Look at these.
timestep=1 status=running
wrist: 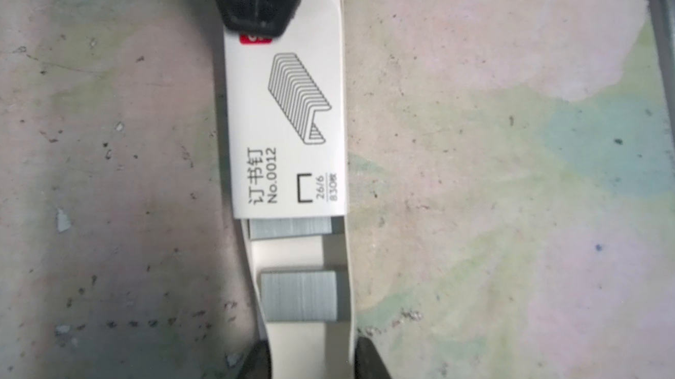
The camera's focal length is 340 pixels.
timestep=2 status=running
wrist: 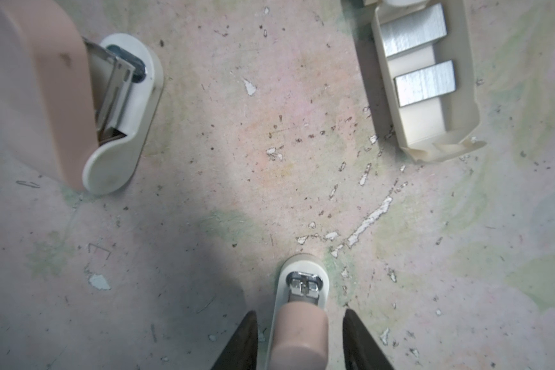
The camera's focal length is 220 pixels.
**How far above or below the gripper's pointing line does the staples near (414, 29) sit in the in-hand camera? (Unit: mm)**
up by 105

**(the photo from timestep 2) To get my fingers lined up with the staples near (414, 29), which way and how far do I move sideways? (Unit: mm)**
right by 50

